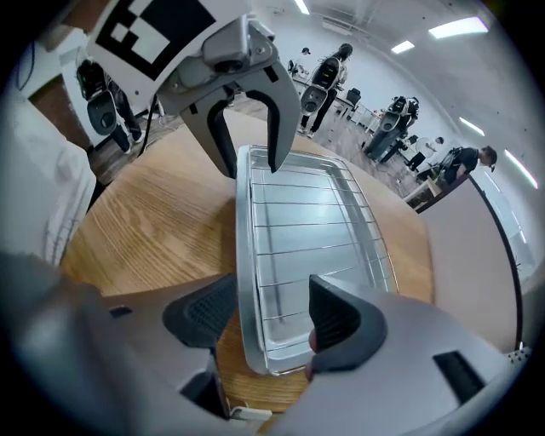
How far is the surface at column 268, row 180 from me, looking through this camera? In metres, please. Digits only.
0.202
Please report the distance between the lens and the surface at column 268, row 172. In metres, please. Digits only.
0.210
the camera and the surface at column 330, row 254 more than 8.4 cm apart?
yes
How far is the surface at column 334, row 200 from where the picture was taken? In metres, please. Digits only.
0.217
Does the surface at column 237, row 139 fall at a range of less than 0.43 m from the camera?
yes
